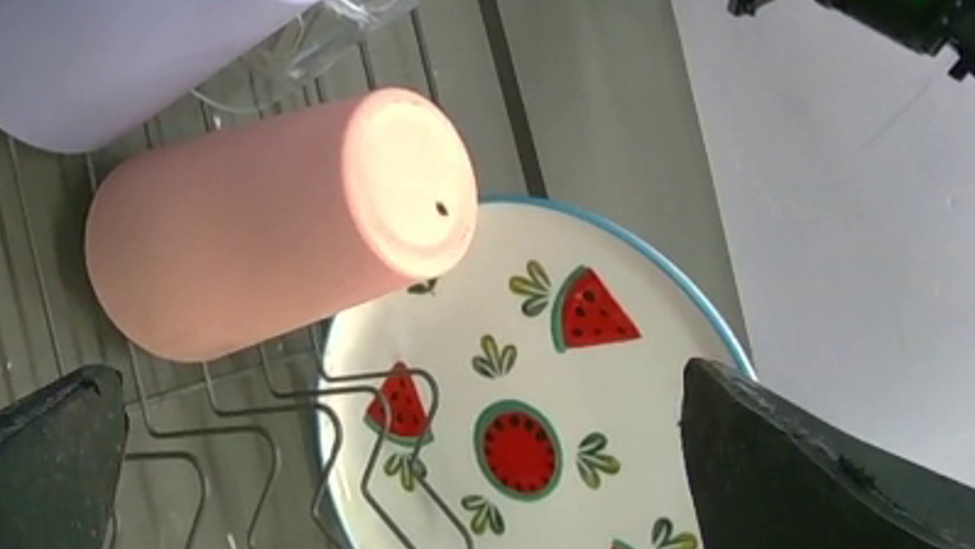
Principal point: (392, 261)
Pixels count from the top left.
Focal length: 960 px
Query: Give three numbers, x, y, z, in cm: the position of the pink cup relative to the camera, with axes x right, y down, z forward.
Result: -5.2, -0.8, 30.5
